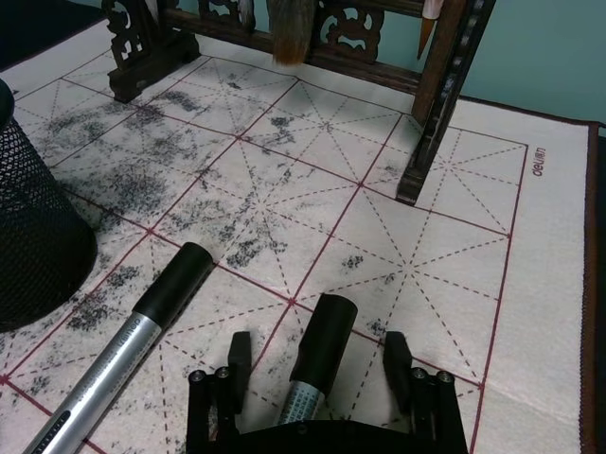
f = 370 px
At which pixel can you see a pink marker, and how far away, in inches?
I can't find the pink marker in this picture.
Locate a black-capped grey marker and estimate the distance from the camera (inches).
(x=322, y=331), 6.9 inches
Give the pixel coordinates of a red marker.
I can't tell, because I don't see any red marker.
